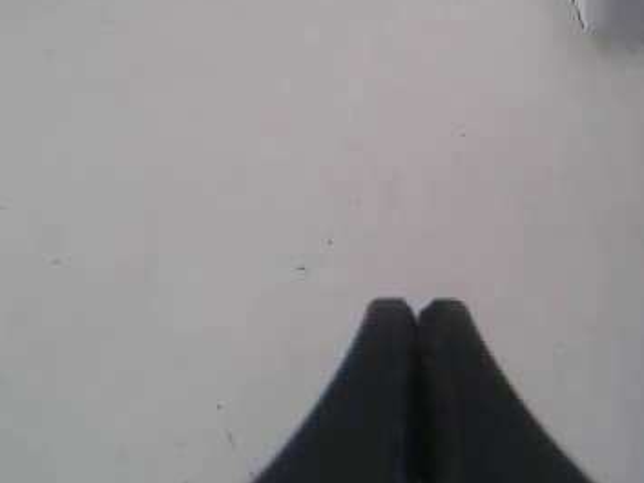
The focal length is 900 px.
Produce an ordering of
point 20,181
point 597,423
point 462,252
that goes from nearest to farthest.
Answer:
point 597,423 < point 462,252 < point 20,181

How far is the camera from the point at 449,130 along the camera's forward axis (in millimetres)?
407

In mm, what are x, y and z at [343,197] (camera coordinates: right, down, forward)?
(9, -19, 387)

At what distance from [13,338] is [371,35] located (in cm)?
23.2

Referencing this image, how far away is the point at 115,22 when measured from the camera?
535mm

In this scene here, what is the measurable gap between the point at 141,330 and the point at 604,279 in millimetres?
173

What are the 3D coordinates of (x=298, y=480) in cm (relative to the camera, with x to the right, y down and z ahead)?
(-0.2, 2.0, 7.9)

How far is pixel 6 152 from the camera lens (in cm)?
46.2

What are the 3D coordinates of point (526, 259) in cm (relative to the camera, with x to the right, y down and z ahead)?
(7.8, 0.7, 34.2)

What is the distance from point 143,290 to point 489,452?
300mm

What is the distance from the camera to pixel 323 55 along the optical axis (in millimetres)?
468

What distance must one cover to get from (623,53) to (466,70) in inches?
3.06

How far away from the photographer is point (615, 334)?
0.308 m

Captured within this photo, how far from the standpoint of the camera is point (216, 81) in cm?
47.0

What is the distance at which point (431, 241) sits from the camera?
0.358 m

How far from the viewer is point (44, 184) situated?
43.6 cm

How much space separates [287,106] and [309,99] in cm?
1.1

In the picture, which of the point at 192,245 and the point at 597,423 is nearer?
the point at 597,423

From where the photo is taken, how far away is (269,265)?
36.6 centimetres

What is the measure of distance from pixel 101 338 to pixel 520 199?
0.172 m

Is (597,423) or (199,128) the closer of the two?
(597,423)

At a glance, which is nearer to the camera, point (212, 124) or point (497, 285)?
point (497, 285)

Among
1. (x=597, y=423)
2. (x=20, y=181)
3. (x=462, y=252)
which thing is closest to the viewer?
(x=597, y=423)
